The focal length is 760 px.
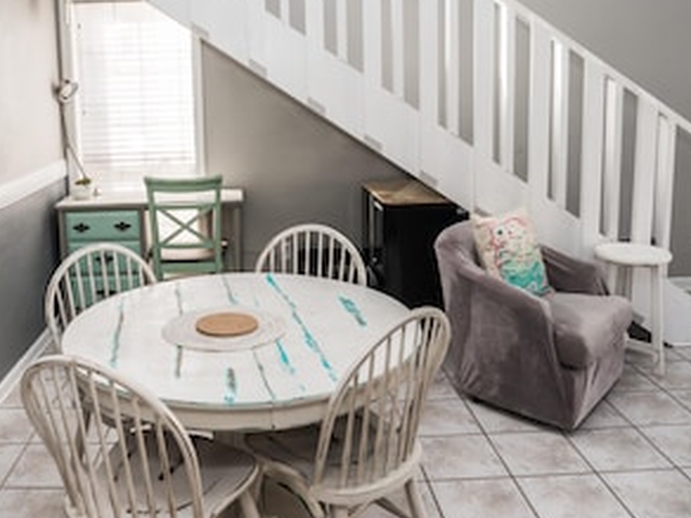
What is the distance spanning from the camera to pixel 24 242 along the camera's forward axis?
12.2 ft

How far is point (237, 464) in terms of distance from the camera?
82.3 inches

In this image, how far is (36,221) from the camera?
394 centimetres

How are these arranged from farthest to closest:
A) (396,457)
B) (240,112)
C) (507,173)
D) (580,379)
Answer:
(240,112), (507,173), (580,379), (396,457)

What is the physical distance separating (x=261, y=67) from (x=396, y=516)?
2.14 meters

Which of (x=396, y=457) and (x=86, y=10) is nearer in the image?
(x=396, y=457)

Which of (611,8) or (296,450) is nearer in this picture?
(296,450)

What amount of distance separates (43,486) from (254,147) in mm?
2638

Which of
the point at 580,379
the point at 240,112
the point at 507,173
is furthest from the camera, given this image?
the point at 240,112

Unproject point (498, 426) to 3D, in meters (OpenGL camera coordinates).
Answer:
(0.62, -0.70, -3.35)

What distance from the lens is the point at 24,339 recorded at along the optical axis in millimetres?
3723

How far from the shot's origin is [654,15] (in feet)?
16.3

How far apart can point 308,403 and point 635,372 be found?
8.38 feet

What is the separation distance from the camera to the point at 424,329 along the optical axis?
6.67 feet

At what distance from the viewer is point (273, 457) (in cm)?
212

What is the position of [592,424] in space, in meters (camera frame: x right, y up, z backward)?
(1.02, -0.69, -3.39)

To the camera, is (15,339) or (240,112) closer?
(15,339)

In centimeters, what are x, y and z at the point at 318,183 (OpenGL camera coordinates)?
(-19, 49, -492)

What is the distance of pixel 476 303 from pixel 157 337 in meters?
1.64

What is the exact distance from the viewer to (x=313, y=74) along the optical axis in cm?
368

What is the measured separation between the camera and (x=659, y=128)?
3.94 m

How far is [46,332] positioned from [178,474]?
2329mm

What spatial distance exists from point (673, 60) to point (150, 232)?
3.45m
